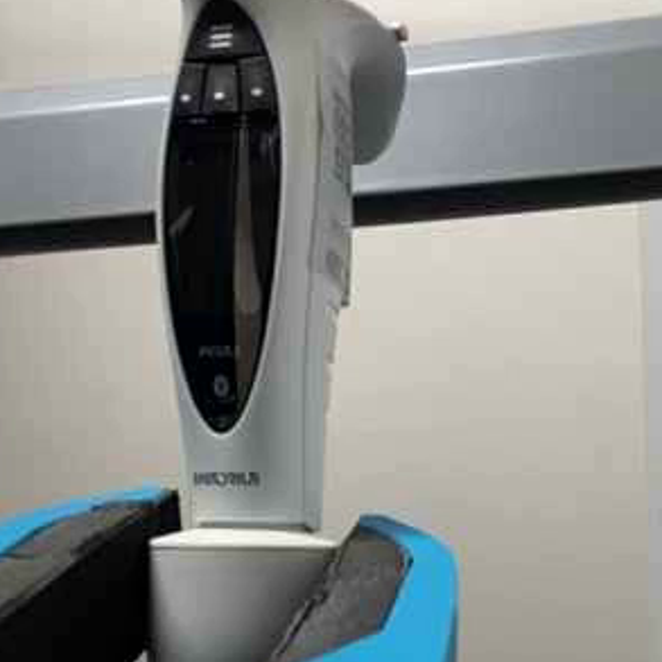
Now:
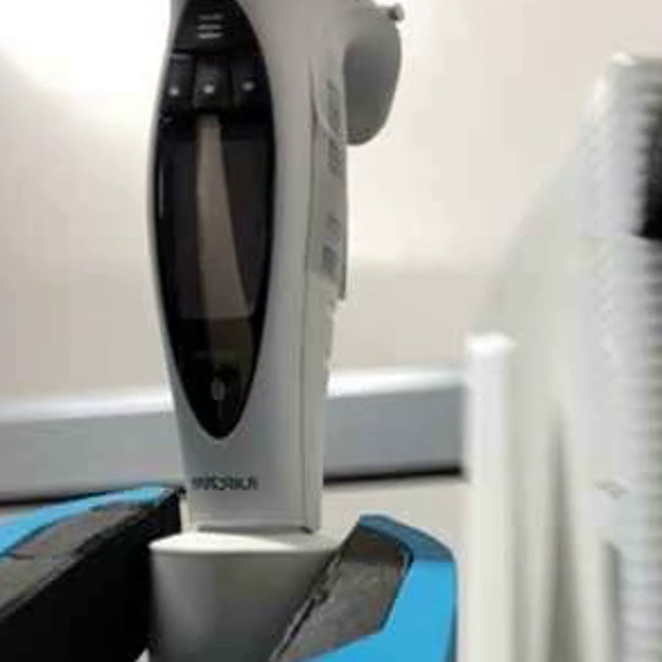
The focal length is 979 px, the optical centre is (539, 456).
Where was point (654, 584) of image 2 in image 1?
out of view
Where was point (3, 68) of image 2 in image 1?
out of view
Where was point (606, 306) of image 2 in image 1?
out of view
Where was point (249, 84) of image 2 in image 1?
moved
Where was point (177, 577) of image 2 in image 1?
moved
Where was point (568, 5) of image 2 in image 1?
out of view
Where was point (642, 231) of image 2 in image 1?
out of view
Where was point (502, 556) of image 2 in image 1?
out of view
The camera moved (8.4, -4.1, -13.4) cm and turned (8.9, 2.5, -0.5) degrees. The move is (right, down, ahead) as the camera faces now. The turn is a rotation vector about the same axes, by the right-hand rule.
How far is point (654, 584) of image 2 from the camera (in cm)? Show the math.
Match in image 1: out of view, so can't triangulate
Estimated depth ≈ 33.4 cm
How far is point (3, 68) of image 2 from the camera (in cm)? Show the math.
Match in image 1: out of view, so can't triangulate
Estimated depth ≈ 125.7 cm
